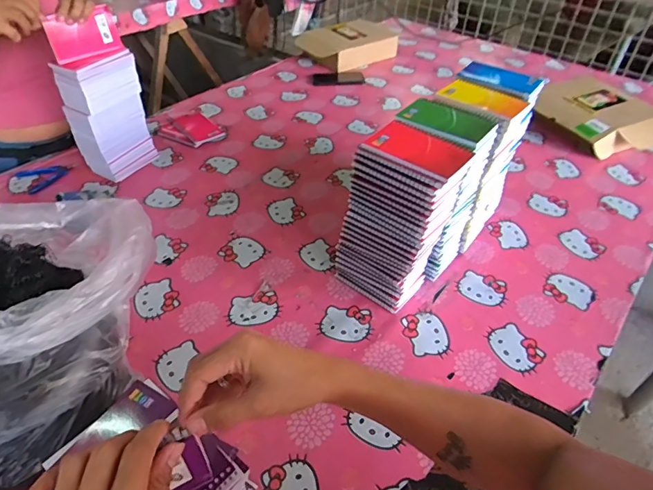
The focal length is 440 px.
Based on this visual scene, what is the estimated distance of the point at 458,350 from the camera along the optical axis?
0.715 m

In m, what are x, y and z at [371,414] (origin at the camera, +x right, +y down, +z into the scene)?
(0.039, 0.147, 0.380)

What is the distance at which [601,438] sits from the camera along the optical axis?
162.6 centimetres

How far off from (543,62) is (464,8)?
39.8 cm

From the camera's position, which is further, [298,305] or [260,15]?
[260,15]

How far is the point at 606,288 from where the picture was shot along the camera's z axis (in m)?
0.822

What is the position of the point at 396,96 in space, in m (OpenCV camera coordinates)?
(0.224, -0.473, 1.397)

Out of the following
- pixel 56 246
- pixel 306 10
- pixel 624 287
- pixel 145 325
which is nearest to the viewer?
pixel 56 246

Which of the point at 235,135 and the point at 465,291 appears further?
the point at 235,135

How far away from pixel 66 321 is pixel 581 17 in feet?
6.471

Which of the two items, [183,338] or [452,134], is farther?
[183,338]

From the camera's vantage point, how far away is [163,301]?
0.770 m

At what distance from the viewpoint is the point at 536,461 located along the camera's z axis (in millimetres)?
375

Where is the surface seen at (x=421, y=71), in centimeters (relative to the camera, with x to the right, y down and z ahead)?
(33.8, -61.5, 155.5)

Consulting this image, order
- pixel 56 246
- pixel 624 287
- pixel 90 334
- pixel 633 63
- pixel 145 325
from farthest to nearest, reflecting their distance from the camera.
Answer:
pixel 633 63, pixel 624 287, pixel 145 325, pixel 56 246, pixel 90 334

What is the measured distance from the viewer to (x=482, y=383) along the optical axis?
67.3 cm

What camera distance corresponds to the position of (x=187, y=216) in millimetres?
947

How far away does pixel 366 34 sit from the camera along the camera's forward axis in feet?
5.235

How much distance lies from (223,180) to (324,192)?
0.796 feet

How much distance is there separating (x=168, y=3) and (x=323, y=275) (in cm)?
208.1

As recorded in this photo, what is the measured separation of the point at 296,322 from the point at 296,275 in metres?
0.106

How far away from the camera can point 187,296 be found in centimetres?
78.0

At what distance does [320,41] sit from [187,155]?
73.8 cm
